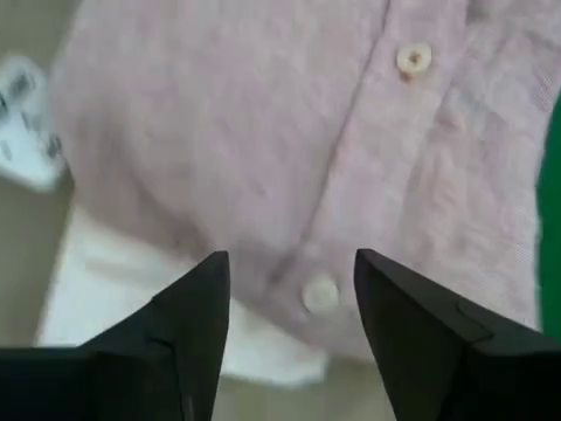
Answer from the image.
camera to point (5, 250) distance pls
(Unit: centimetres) 15.5 cm
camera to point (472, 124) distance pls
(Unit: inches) 6.9 in
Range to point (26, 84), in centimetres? 14.4 cm
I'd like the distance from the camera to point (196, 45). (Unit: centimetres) 15.9 cm
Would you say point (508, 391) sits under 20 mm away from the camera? nope
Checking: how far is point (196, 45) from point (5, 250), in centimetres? 12.0 cm
